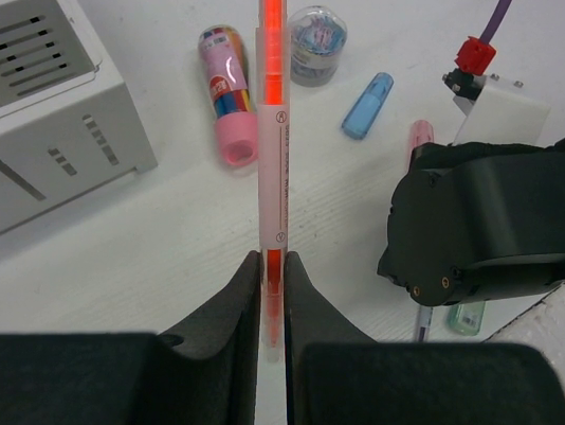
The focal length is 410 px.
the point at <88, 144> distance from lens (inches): 11.9
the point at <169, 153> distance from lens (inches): 15.5
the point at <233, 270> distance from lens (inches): 14.5
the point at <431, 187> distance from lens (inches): 6.0
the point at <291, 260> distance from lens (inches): 5.2
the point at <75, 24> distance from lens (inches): 10.8
